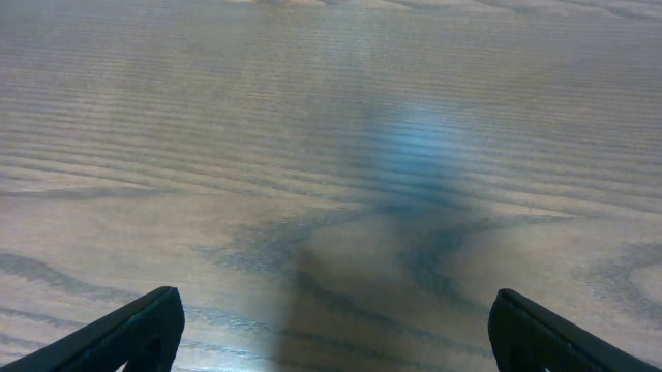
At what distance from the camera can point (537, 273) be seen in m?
0.192

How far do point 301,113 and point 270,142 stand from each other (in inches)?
1.23

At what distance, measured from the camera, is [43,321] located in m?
0.187

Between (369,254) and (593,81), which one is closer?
(369,254)

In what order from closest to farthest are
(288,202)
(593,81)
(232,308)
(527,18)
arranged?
(232,308) < (288,202) < (593,81) < (527,18)

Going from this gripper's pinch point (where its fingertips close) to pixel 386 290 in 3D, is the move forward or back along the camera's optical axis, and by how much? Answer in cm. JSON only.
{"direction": "forward", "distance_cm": 9.5}

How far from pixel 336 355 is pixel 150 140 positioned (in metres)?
0.188

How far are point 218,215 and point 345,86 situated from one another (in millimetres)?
129

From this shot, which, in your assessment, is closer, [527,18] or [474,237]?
[474,237]

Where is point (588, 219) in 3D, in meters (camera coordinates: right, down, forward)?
(0.156, 0.020, 0.204)

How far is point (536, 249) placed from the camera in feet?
0.648

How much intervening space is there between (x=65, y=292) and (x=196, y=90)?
155 millimetres

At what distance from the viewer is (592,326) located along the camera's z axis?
0.591 feet

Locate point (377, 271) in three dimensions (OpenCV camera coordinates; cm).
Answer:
(2.5, 4.9, 19.5)

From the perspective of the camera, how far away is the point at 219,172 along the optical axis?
223 mm

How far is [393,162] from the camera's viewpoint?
0.223 meters

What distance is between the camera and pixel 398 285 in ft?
0.627

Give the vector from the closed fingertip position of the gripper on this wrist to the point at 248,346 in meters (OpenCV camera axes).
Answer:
(-0.045, 0.052, 0.085)

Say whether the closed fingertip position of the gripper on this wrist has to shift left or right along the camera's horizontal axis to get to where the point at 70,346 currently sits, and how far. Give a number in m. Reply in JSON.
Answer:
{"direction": "left", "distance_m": 0.047}

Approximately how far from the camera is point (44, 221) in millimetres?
211

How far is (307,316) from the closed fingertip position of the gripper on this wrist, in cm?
9.9

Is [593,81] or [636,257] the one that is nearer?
[636,257]

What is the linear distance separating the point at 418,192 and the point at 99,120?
23.2 centimetres

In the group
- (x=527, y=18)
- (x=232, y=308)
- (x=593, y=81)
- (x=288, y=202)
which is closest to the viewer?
(x=232, y=308)

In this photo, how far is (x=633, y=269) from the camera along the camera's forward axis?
0.629ft

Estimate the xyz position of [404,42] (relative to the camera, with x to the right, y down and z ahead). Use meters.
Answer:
(0.056, -0.115, 0.266)

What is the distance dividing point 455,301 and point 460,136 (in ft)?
0.357
